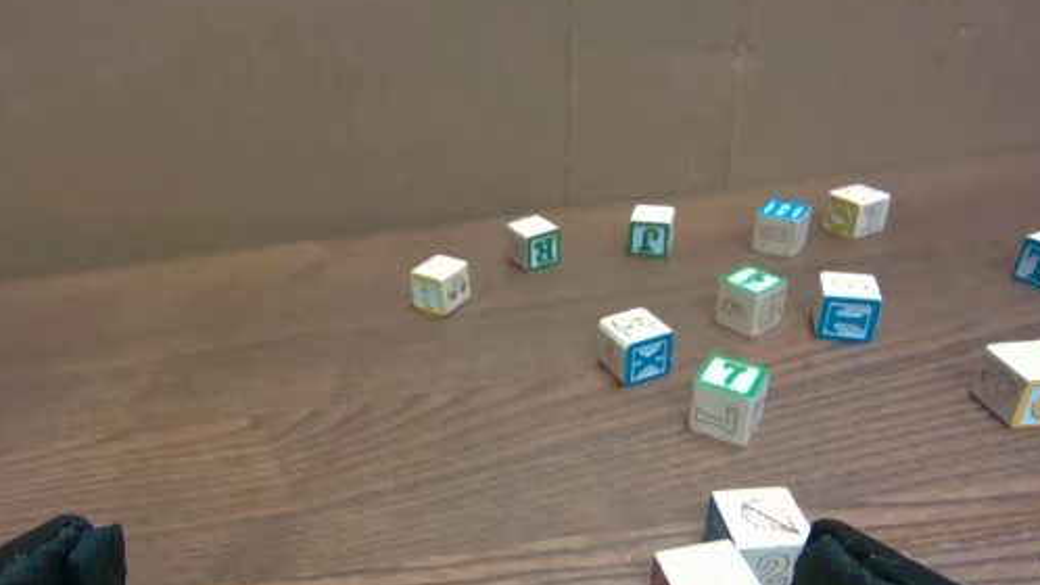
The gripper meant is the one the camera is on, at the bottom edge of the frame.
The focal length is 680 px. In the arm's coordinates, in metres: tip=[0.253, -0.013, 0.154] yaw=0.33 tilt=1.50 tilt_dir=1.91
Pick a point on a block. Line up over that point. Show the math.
Block: at (1030, 381)
Where the gripper would land: below the picture
Error right in the picture ≈ 0.270 m
Error up in the picture ≈ 0.193 m
Picture right, in the arm's axes = (cos(yaw), sin(yaw)) = (cos(0.33), sin(0.33)) = (0.946, 0.324)
Picture up, in the arm's axes = (-sin(yaw), cos(yaw)) = (-0.324, 0.946)
Move = error right * picture right + error up * picture up = 0.270 * (0.946, 0.324) + 0.193 * (-0.324, 0.946) = (0.193, 0.270) m
New position = tip + move = (0.253, -0.013) + (0.193, 0.270) = (0.446, 0.257) m
Distance to move = sqrt(0.193^2 + 0.270^2) = 0.332 m
Lined up before the move (within 0.02 m)? 0.332 >= 0.02, so no
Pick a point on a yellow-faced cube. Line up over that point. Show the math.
Yellow-faced cube: at (441, 285)
Where the gripper would land: below the picture
Error right in the picture ≈ -0.006 m
Error up in the picture ≈ 0.346 m
Picture right, in the arm's axes = (cos(yaw), sin(yaw)) = (cos(0.33), sin(0.33)) = (0.946, 0.324)
Picture up, in the arm's axes = (-sin(yaw), cos(yaw)) = (-0.324, 0.946)
Move = error right * picture right + error up * picture up = -0.006 * (0.946, 0.324) + 0.346 * (-0.324, 0.946) = (-0.118, 0.325) m
New position = tip + move = (0.253, -0.013) + (-0.118, 0.325) = (0.135, 0.312) m
Distance to move = sqrt((-0.118)^2 + 0.325^2) = 0.346 m
Lined up before the move (within 0.02 m)? 0.346 >= 0.02, so no
